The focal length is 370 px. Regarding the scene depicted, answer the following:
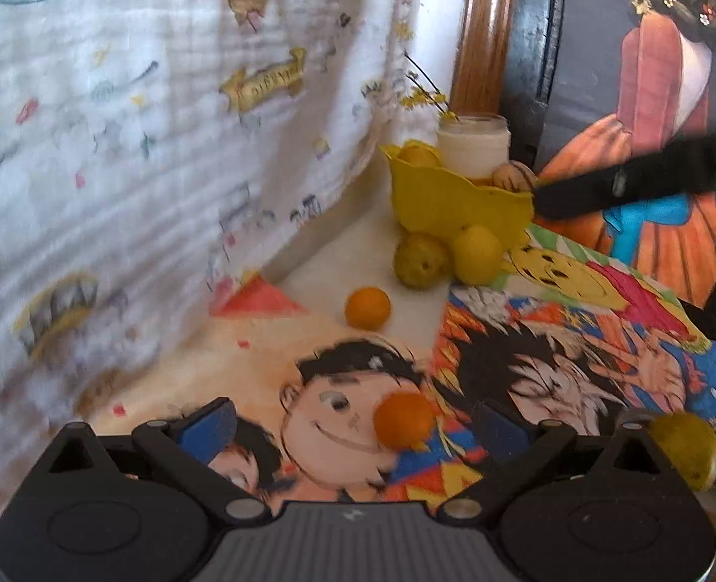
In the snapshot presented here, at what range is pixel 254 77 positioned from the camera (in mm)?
145

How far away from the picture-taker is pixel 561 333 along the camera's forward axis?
304 mm

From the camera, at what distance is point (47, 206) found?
7.7 cm

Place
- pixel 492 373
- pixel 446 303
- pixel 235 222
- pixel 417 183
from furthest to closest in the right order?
pixel 417 183 > pixel 446 303 > pixel 492 373 > pixel 235 222

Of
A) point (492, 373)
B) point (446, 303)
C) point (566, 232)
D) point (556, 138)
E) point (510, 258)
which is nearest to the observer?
point (492, 373)

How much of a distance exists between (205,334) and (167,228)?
108 millimetres

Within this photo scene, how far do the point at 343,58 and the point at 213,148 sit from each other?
18.0cm

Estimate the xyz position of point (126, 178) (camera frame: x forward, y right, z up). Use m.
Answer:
(0.103, -0.078, 0.039)

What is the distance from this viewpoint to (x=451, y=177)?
335 mm

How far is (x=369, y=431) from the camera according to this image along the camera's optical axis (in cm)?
19.5

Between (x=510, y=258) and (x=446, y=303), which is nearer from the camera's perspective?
(x=446, y=303)

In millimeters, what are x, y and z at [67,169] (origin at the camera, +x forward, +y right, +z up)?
(80, -85, 37)

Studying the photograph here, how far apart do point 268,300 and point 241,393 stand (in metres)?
0.084

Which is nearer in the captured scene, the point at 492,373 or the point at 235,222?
the point at 235,222

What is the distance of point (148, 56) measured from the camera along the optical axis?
90 millimetres

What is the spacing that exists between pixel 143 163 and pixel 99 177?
19 millimetres

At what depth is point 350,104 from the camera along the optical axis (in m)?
0.280

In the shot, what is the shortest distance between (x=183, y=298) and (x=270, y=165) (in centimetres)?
8.4

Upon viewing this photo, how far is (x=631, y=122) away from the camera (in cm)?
55.2

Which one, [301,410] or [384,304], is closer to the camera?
[301,410]

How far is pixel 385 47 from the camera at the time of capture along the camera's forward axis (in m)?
0.286

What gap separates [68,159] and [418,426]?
0.620ft

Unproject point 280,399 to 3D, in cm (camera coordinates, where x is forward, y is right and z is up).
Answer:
(20.5, -4.5, -6.2)
